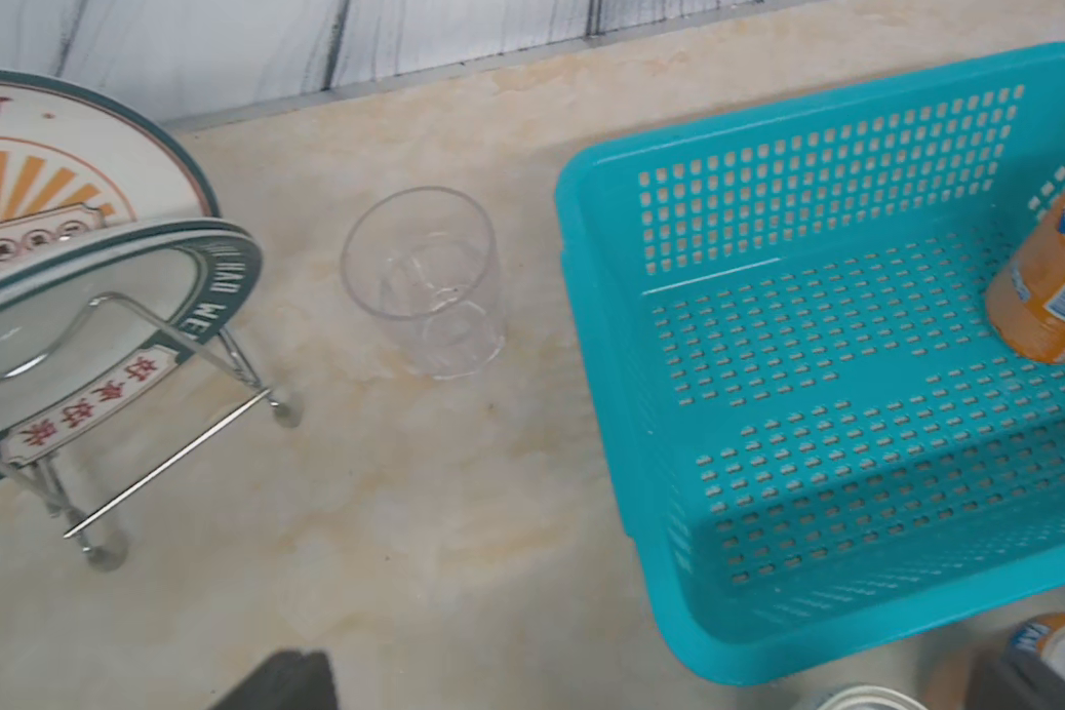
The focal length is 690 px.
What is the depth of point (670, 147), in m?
0.389
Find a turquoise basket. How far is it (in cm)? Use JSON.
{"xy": [868, 479], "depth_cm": 39.0}
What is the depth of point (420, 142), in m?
0.518
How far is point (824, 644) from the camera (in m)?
0.262
